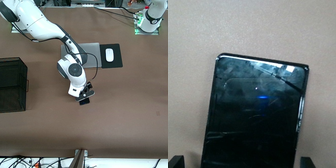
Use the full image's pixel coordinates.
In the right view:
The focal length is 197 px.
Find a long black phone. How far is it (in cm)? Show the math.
Pixel: (253, 140)
Opposite edges: (206, 131), (296, 144)
Apparent size = √((296 − 206)² + (144 − 131)²) = 91 px
Actual size ≈ 7.1 cm
Distance from the camera = focal length × actual size ÷ apparent size = 197 × 7.1 ÷ 91 = 15.4 cm
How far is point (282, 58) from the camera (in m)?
0.16
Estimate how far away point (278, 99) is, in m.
0.15
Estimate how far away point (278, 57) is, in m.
0.16
